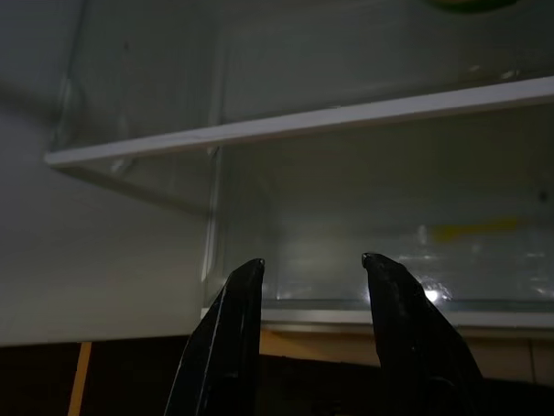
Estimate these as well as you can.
Measured from the camera, the spot at (x=59, y=159) is 0.28 m away.
Looking through the camera, the spot at (x=141, y=302) is about 0.36 m away.
The nearer to the camera, of the spot at (x=70, y=107) and the spot at (x=256, y=272), is the spot at (x=256, y=272).
Along the camera's viewing axis, the spot at (x=157, y=311) is 0.38 m out.
Measured point to point, the spot at (x=59, y=159) and the spot at (x=70, y=107) are 0.05 m apart.
